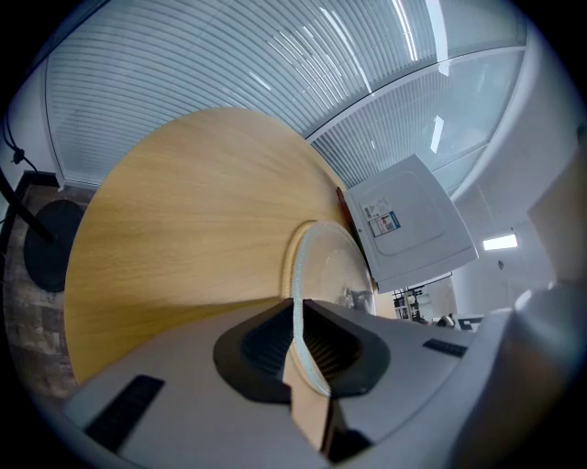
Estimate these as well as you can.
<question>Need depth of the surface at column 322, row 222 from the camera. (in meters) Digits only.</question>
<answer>0.208</answer>
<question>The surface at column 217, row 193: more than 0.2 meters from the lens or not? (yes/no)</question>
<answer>no</answer>
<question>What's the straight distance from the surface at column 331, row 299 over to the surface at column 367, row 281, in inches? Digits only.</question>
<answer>5.9</answer>
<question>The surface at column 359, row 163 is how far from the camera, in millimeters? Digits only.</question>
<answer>747</answer>
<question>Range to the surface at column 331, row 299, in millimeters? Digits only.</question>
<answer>152</answer>
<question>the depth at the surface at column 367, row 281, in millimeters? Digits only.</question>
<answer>258</answer>
